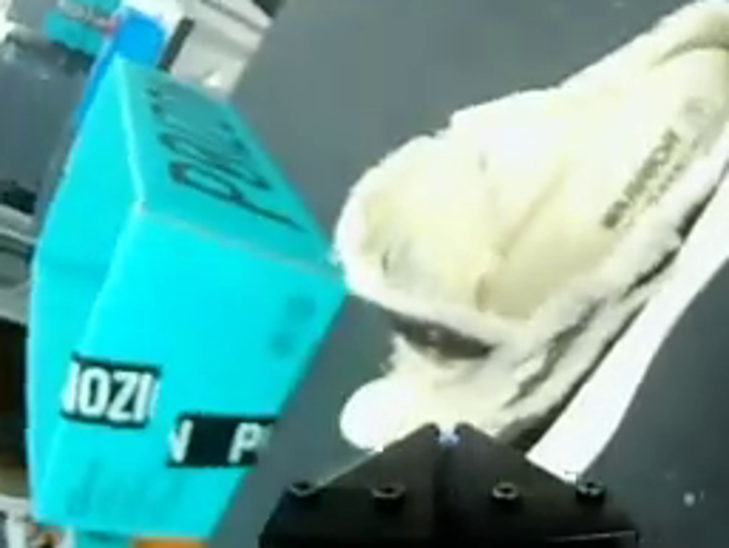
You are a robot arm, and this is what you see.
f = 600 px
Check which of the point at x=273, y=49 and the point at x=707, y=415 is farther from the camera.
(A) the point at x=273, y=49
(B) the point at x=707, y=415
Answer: A
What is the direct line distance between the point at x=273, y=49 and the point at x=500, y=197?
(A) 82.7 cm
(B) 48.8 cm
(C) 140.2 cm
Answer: B
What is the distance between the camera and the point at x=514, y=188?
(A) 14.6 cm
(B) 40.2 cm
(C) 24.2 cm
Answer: C
